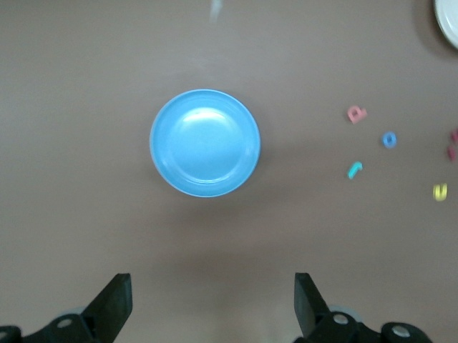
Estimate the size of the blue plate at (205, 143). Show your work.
Real size ≈ 20.1 cm
Opposite edges: (149, 143), (260, 143)
Size in pixels = 260 - 149 = 111 px
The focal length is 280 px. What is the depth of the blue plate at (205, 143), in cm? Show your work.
Depth = focal length · real size / size in pixels = 280 · 20.1 / 111 = 50.7 cm
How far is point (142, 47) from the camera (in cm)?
48.8
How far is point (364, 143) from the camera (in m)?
0.536
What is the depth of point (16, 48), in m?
0.484
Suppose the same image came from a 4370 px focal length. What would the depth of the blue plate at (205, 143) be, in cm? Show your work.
Depth = focal length · real size / size in pixels = 4370 · 20.1 / 111 = 791.3 cm
